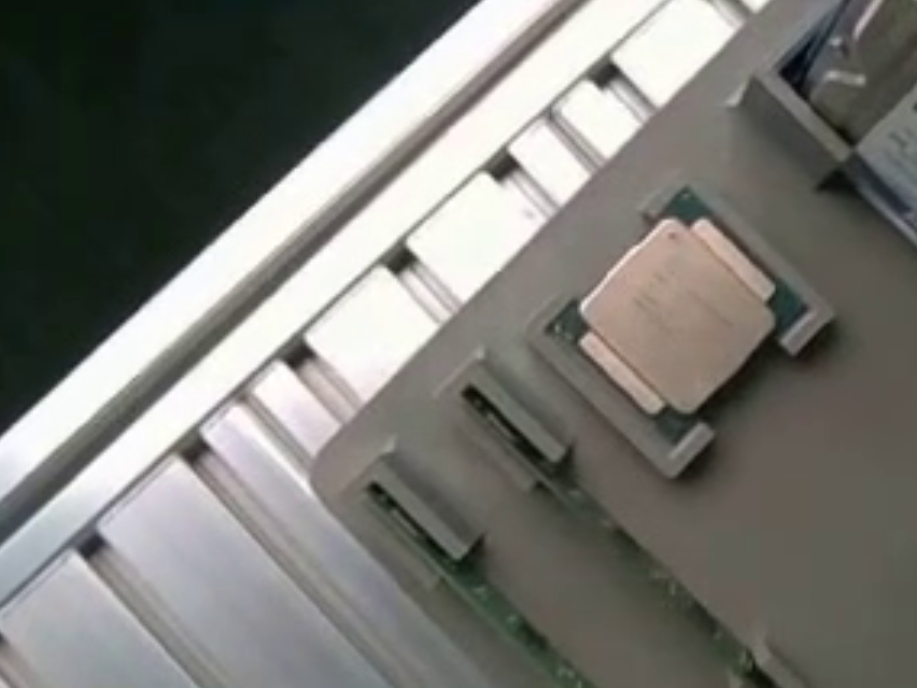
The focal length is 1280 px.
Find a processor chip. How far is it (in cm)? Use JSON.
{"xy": [679, 308], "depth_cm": 34.5}
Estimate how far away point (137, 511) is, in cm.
36.2
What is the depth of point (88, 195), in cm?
120.3
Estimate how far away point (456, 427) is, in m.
0.357
